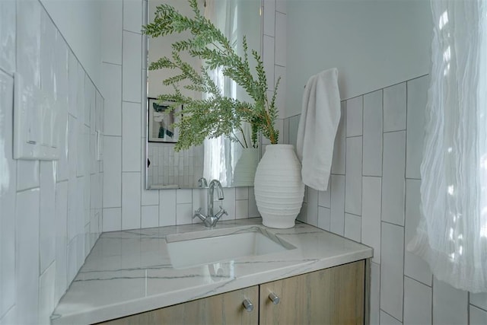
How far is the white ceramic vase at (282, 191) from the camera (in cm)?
114.0
